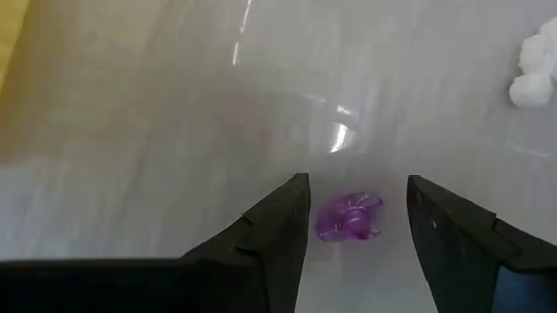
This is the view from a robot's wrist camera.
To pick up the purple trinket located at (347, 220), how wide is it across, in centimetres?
2.0 centimetres
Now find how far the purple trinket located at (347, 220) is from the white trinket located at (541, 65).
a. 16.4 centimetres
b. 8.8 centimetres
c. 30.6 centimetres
b
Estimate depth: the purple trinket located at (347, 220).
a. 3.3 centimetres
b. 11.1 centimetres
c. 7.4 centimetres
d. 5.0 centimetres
b
